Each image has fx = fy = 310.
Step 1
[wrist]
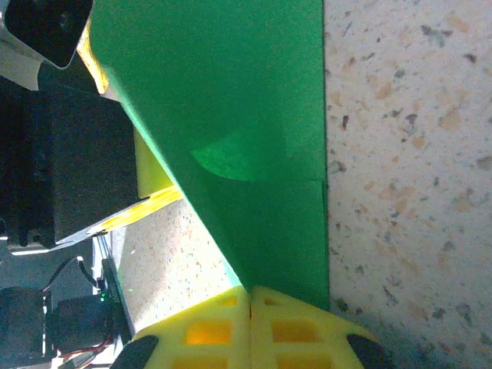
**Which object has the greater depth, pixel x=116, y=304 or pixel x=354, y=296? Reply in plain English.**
Seen from the camera, of pixel x=116, y=304 and pixel x=354, y=296 the further one is pixel x=116, y=304.

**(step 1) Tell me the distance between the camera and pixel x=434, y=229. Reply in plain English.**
From the lens, pixel x=434, y=229 is about 61 millimetres away.

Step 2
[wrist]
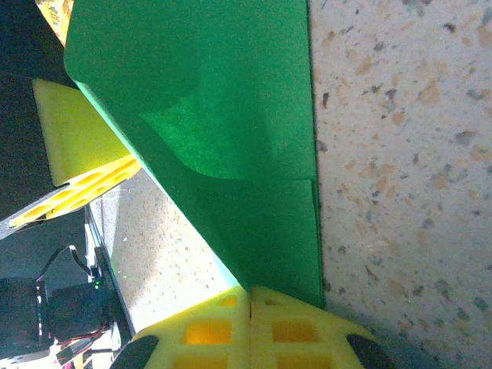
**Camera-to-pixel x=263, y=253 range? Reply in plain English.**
Pixel x=263, y=253 is at a depth of 94 millimetres.

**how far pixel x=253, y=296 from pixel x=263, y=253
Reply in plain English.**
The distance of pixel x=253, y=296 from pixel x=263, y=253 is about 16 millimetres.

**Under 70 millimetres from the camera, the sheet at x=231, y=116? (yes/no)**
No

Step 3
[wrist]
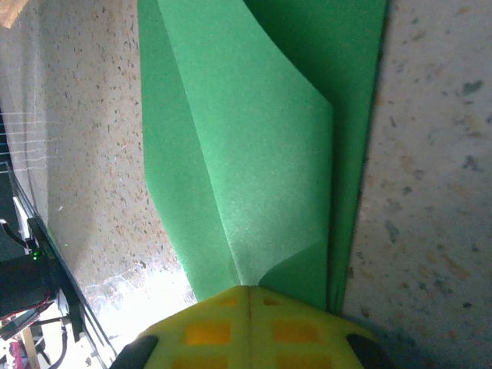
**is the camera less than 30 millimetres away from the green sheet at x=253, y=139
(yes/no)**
No

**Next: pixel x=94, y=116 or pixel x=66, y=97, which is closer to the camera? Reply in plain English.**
Looking at pixel x=94, y=116 and pixel x=66, y=97, the camera sits closer to pixel x=94, y=116.

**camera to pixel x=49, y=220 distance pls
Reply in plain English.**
The estimated depth of pixel x=49, y=220 from the camera is 355 millimetres.

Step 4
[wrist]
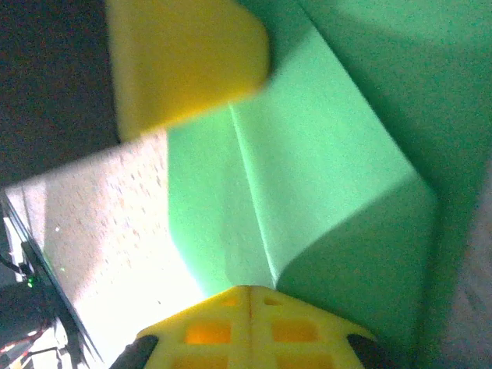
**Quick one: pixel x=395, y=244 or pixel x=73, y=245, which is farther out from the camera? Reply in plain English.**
Between pixel x=73, y=245 and pixel x=395, y=244, the greater distance from the camera belongs to pixel x=73, y=245.

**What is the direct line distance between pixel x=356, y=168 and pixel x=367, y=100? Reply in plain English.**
Between pixel x=356, y=168 and pixel x=367, y=100, the distance is 14 millimetres.

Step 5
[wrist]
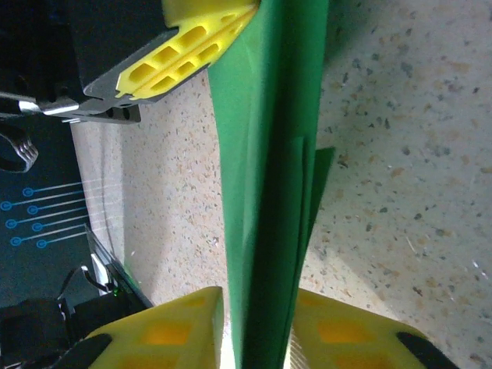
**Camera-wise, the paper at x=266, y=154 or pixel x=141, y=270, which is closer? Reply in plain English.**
Weighing the paper at x=266, y=154 against pixel x=141, y=270 for camera distance, the nearer is the paper at x=266, y=154.

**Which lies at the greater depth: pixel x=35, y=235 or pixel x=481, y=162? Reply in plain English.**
Of pixel x=35, y=235 and pixel x=481, y=162, the one with the larger depth is pixel x=35, y=235.

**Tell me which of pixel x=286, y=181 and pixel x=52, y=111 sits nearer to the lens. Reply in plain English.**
Weighing pixel x=286, y=181 against pixel x=52, y=111 for camera distance, the nearer is pixel x=286, y=181.

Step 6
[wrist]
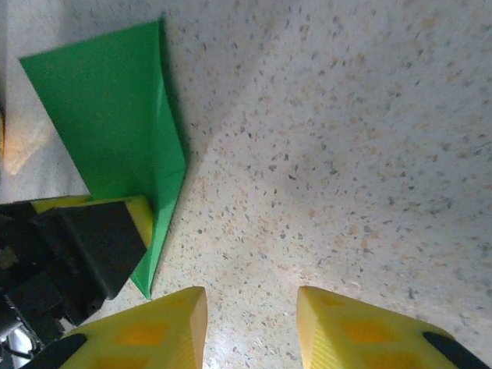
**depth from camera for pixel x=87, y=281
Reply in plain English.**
The depth at pixel x=87, y=281 is 169 millimetres.

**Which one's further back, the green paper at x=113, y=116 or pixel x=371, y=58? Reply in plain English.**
Of the two, the green paper at x=113, y=116 and pixel x=371, y=58, the farther is the green paper at x=113, y=116.

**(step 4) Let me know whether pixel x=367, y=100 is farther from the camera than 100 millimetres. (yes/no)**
No

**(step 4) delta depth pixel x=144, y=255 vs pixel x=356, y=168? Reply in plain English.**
Along the viewing axis, pixel x=144, y=255 lies beyond pixel x=356, y=168 by 90 millimetres.

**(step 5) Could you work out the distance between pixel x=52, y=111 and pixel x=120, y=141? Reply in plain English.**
In the real scene, pixel x=52, y=111 and pixel x=120, y=141 are separated by 208 millimetres, point to point.

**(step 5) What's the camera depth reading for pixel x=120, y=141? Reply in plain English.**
Pixel x=120, y=141 appears at a camera distance of 307 millimetres.

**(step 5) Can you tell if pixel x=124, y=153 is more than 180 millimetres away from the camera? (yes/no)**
Yes

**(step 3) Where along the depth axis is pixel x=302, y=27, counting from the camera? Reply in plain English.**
In camera coordinates, pixel x=302, y=27 has a depth of 64 millimetres.

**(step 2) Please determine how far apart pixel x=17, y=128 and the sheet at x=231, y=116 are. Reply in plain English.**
The Euclidean distance from pixel x=17, y=128 to the sheet at x=231, y=116 measures 68 millimetres.

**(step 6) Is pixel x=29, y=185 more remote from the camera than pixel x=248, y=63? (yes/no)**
Yes

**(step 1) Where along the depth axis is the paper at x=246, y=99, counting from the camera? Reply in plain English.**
By my estimate, the paper at x=246, y=99 is 98 millimetres from the camera.

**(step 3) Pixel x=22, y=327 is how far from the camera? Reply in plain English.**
The range from the camera to pixel x=22, y=327 is 354 millimetres.

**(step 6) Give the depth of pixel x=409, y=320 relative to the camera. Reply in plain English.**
The image puts pixel x=409, y=320 at a depth of 68 millimetres.

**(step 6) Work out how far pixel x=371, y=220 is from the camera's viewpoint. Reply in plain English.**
The depth of pixel x=371, y=220 is 126 millimetres.

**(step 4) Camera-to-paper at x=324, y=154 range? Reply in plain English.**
From where the picture was taken, the paper at x=324, y=154 is about 70 millimetres away.

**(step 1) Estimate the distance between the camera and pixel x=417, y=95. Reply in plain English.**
Seen from the camera, pixel x=417, y=95 lies at a depth of 63 millimetres.

